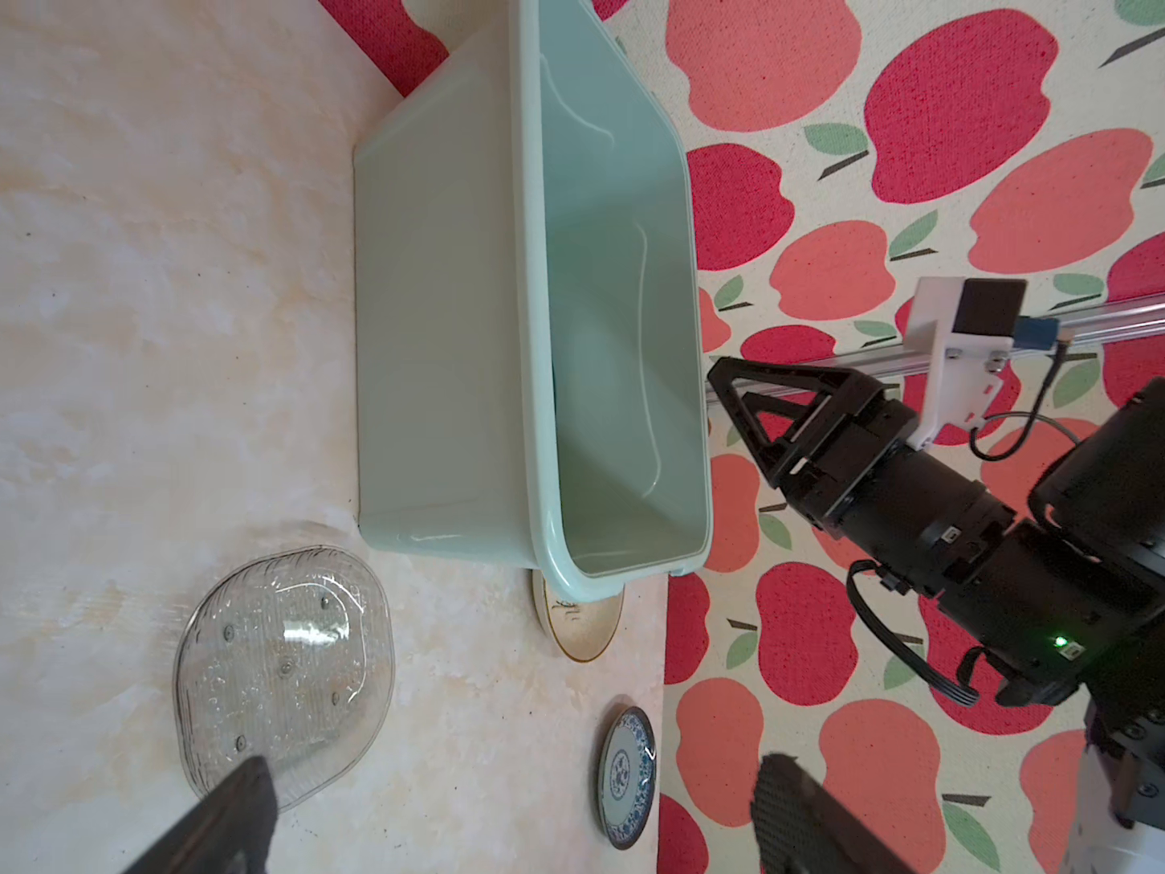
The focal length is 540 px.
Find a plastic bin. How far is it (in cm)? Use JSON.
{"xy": [531, 403], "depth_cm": 26.9}
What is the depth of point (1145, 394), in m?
0.22
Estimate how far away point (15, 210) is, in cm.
26.4
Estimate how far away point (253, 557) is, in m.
0.34
